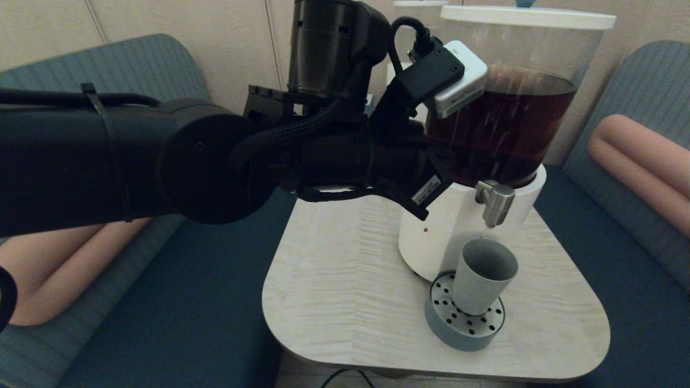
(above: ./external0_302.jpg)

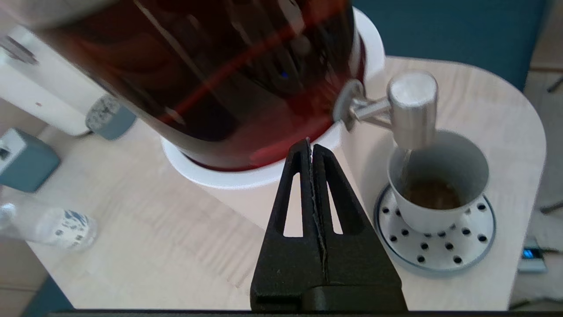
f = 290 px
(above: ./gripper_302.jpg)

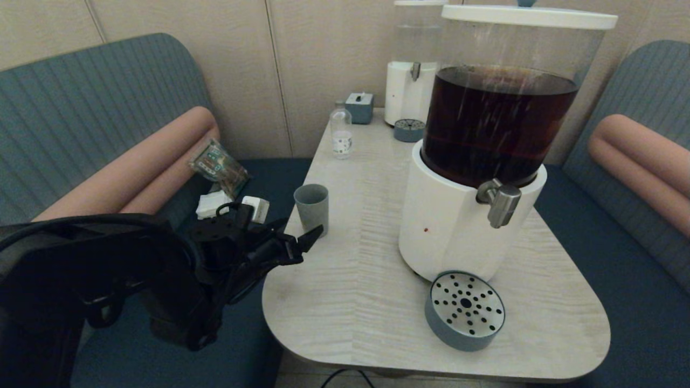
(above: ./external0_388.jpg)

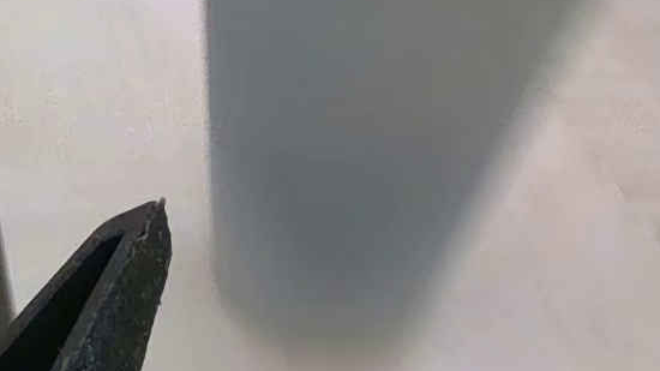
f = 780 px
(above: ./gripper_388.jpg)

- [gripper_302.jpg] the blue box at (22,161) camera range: 70.4 centimeters.
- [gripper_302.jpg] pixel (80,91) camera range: 73.0 centimeters.
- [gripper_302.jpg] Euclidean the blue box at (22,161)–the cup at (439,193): 91.1 centimeters.
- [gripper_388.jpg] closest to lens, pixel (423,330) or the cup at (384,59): The cup at (384,59).
